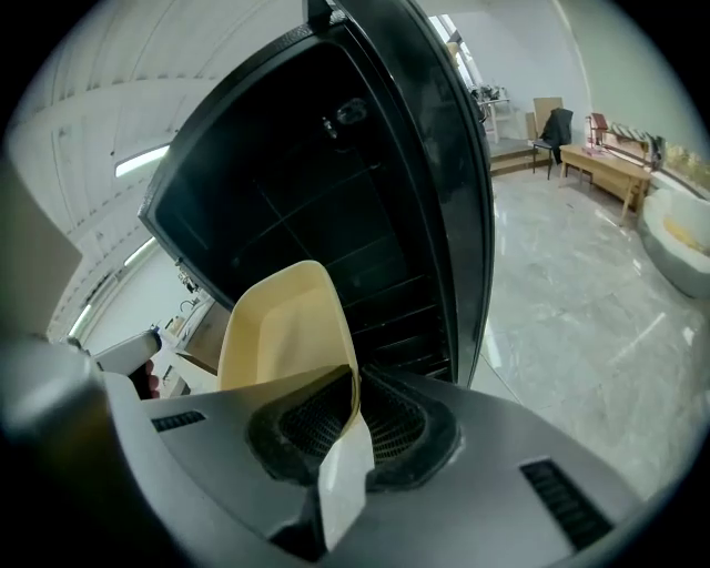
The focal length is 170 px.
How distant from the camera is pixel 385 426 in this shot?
76mm

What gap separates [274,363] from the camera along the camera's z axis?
0.503 feet

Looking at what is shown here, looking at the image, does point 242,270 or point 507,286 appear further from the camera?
point 507,286

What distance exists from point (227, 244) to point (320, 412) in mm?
305

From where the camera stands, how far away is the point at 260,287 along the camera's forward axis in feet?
0.583

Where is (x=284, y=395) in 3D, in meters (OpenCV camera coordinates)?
(-0.031, 0.049, 0.063)

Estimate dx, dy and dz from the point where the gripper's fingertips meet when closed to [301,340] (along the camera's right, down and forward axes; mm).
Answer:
(-48, 3, 53)

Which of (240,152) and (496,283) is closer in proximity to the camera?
(240,152)

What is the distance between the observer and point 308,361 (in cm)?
15.0

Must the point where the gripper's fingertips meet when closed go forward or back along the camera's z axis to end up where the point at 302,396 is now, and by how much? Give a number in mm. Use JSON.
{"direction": "back", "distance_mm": 40}

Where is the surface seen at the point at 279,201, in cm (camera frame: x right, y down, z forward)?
(-12.4, -13.3, 24.1)

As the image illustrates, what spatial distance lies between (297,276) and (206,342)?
3.159ft

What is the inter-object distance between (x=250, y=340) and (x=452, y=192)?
24.2 centimetres

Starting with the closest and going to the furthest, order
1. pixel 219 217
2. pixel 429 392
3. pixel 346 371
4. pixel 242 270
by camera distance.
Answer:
pixel 429 392 → pixel 346 371 → pixel 219 217 → pixel 242 270

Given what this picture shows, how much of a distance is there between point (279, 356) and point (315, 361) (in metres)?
0.041

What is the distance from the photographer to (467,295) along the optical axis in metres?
0.194

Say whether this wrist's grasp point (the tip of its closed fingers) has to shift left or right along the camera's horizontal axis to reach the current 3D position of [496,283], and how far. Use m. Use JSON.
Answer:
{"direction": "right", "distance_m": 0.860}

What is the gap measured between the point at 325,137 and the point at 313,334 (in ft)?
0.795

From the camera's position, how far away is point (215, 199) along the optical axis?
0.622 ft

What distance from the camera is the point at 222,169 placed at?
0.162 metres

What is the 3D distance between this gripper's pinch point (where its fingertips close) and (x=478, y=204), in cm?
16.3

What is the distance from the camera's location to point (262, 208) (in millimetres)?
241

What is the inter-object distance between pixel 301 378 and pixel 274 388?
19 millimetres

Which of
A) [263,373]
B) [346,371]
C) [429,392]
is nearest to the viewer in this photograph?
[429,392]

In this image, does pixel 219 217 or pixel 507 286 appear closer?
pixel 219 217

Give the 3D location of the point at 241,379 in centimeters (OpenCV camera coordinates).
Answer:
(-11.6, 9.7, 13.7)

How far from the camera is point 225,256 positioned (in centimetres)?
25.1
